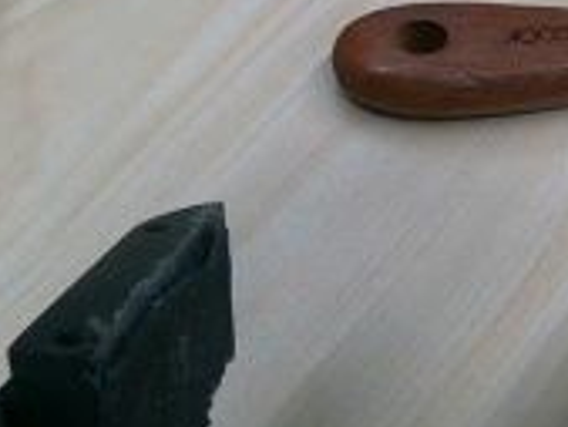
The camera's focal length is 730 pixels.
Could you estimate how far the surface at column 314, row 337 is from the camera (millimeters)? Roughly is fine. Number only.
131
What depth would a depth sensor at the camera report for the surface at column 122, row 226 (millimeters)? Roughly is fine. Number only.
147
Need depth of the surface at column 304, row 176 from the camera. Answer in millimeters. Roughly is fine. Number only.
146
